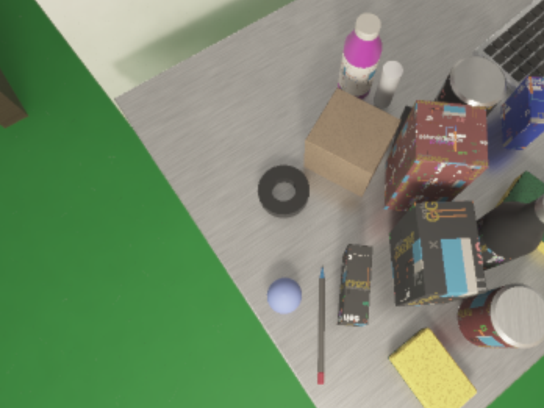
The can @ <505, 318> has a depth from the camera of 19.4 inches.
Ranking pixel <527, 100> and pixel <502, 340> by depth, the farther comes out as pixel <527, 100>.
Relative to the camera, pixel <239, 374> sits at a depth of 51.3 inches.
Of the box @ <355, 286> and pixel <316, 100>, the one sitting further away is pixel <316, 100>.
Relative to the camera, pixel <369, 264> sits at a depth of 22.1 inches.
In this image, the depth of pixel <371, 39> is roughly 22.4 inches.
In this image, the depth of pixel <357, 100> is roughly 23.5 inches.
